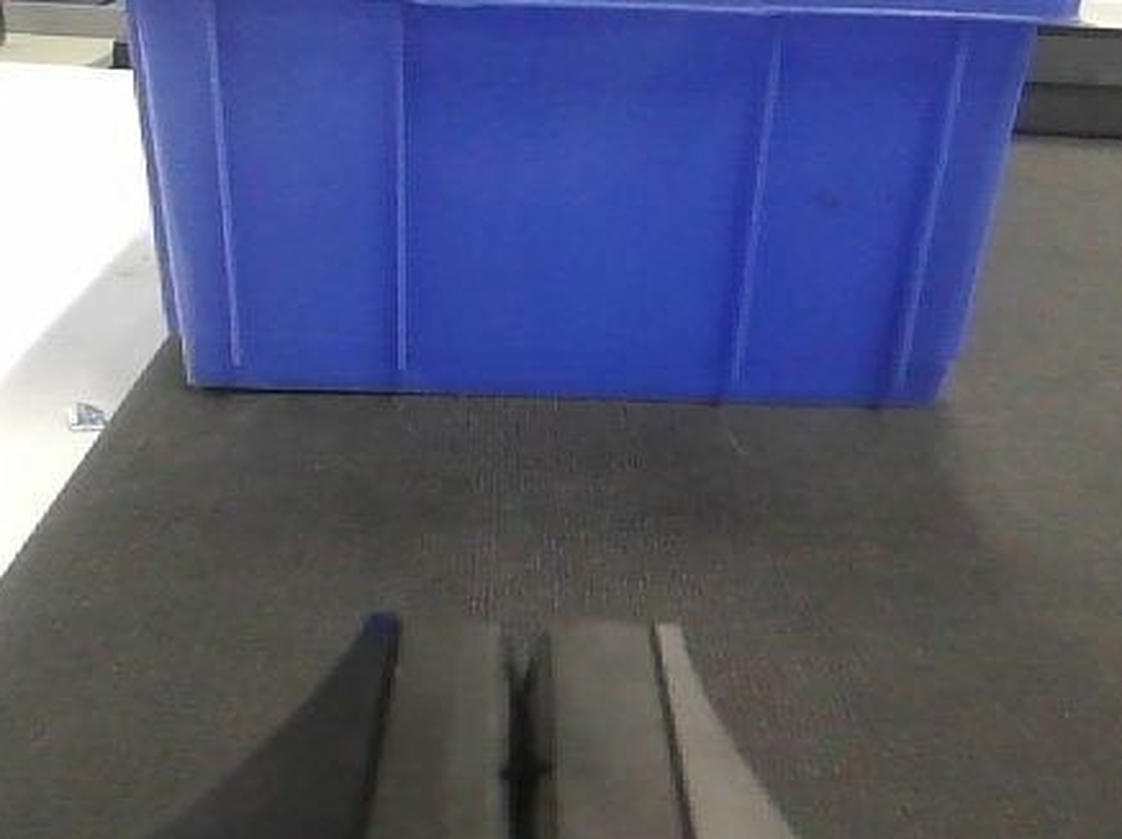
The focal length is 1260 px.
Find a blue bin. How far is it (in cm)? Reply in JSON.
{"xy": [589, 162], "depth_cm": 46.6}
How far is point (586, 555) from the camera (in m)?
0.404
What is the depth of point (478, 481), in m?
0.448
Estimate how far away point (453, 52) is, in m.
0.444
